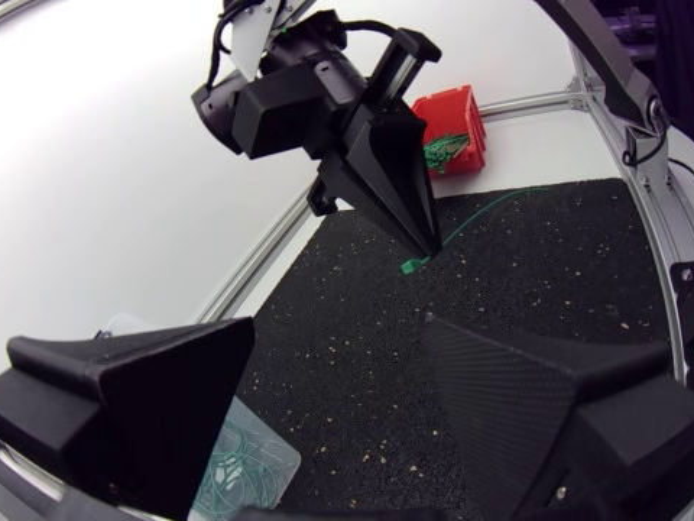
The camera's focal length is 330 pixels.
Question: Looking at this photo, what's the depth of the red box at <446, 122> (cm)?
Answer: 70.2 cm

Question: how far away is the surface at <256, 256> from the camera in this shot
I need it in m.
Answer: 0.662 m

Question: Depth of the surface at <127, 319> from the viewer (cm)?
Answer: 33.6 cm

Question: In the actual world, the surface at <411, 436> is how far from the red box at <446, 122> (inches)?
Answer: 26.5 in

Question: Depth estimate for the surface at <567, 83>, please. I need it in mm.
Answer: 592 mm

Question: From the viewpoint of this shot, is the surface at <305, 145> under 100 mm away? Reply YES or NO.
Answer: NO

